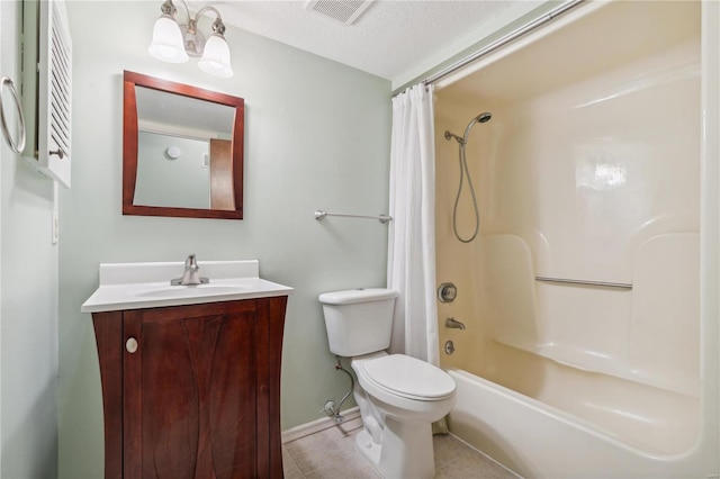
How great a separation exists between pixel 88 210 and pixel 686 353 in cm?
281

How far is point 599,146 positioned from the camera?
1938 millimetres

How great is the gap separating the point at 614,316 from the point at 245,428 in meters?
1.98

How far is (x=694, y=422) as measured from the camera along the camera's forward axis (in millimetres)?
1457

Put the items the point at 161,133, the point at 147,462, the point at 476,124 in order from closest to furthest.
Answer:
the point at 147,462 < the point at 161,133 < the point at 476,124

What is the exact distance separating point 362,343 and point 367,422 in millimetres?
420

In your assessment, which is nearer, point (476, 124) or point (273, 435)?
point (273, 435)

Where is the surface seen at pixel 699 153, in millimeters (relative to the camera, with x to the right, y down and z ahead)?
(1702, -432, 1598)

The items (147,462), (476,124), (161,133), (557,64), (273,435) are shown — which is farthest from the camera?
(476,124)

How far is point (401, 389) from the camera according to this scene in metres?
1.33

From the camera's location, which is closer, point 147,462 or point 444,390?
point 147,462

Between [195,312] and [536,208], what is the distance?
2146 millimetres

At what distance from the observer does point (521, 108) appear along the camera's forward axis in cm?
225

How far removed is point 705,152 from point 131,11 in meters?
2.24

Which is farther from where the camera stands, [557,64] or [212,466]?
[557,64]

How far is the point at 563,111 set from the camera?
2072 mm

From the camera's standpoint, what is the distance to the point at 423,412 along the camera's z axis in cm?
128

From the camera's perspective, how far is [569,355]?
1925 millimetres

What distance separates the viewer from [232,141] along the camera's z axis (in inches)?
63.7

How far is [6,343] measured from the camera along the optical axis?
0.75 meters

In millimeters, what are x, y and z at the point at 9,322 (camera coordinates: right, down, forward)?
(-851, 201, 773)

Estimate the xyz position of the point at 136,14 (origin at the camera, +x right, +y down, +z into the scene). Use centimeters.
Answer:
(-99, -100, 142)

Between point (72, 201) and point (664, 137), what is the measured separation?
2.85m
